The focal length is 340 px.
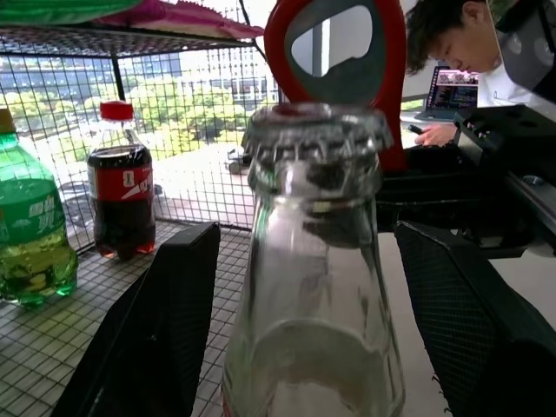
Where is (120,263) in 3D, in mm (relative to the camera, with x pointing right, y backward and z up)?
(-162, -355, -58)

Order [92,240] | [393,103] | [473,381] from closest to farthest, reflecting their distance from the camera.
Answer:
[473,381] → [393,103] → [92,240]

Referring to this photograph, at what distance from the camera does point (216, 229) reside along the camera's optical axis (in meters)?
0.10

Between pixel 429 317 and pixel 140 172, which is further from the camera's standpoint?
pixel 140 172

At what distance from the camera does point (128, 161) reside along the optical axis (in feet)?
1.07

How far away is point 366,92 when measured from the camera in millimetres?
105

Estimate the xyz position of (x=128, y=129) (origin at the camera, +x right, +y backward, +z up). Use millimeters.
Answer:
(-147, -340, 78)

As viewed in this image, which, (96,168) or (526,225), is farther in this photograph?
(96,168)

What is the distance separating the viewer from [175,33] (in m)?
0.24

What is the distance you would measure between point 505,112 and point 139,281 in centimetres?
13.8

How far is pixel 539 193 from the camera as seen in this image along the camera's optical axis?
0.10 m

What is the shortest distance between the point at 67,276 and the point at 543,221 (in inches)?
13.13

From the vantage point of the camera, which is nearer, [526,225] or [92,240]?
[526,225]

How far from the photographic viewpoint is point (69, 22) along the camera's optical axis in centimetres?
14.8

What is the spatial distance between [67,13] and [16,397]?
8.48 inches

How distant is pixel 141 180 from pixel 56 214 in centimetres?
8.3

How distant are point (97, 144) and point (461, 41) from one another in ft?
3.02

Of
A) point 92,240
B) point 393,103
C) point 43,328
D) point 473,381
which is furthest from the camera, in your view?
point 92,240

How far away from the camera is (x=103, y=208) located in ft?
1.11

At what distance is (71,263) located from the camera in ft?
1.00

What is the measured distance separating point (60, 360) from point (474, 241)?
0.856 feet

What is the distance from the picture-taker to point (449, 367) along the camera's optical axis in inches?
2.79

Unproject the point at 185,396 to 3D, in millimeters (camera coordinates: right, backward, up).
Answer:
(-21, -80, -44)
